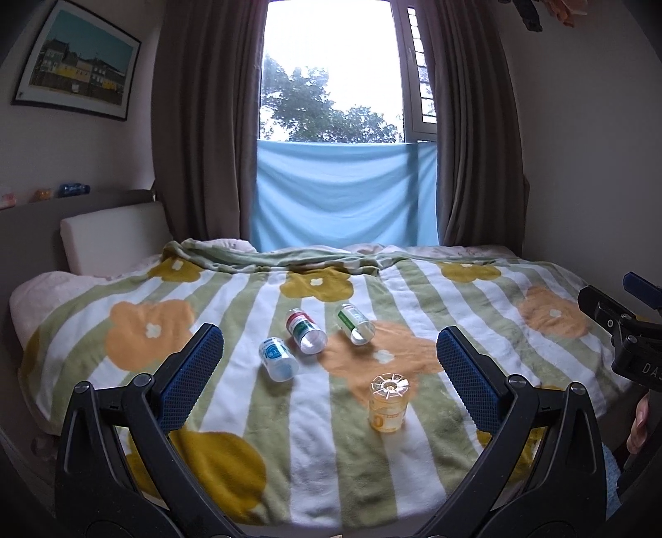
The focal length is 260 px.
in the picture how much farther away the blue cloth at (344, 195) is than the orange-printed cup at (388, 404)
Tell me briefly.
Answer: Estimated 110.0 cm.
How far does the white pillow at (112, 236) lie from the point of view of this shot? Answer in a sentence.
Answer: The camera is 73.5 cm from the white pillow at (112, 236).
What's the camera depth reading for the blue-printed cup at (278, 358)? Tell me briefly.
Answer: Estimated at 42.5 cm.
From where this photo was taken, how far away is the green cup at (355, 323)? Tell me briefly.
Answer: About 54.6 cm.
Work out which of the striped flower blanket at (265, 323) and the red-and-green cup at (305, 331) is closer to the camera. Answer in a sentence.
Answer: The red-and-green cup is closest.
